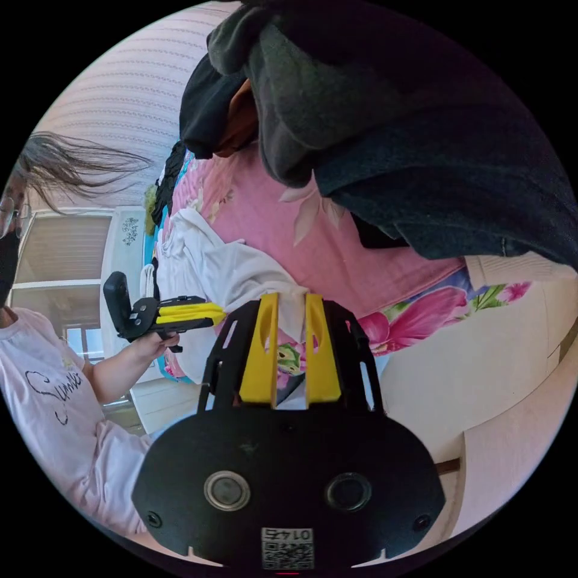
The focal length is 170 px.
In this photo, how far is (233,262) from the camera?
0.238 m

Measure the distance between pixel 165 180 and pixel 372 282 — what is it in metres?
1.135

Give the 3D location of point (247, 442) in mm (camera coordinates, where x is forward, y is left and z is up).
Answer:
(39, 13, -44)

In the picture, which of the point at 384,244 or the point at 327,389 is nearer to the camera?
the point at 327,389

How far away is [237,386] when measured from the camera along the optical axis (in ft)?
0.203

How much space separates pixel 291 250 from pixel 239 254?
0.267 feet

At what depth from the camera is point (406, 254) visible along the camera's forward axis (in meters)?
0.127

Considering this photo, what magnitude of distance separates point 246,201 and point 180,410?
5.373 ft

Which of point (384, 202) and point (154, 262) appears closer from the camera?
point (384, 202)

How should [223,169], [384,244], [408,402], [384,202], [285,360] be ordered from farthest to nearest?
[408,402]
[223,169]
[285,360]
[384,244]
[384,202]

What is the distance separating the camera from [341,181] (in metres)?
0.057

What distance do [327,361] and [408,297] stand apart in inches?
4.53

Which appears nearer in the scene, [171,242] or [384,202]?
[384,202]

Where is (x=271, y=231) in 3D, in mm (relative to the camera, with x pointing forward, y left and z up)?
(204, 26, 81)

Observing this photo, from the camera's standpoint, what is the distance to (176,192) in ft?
1.769

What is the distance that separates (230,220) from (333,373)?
27.7 cm

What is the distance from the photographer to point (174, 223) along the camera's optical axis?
50.8cm

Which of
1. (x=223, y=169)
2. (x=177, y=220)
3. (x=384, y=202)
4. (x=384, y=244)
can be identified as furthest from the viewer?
(x=177, y=220)

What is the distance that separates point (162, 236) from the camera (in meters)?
0.704

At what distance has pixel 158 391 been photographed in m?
0.994

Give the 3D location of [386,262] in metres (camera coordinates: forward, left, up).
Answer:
(0.137, -0.086, 0.031)

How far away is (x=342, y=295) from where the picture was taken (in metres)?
0.164

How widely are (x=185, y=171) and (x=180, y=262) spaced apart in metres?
0.417
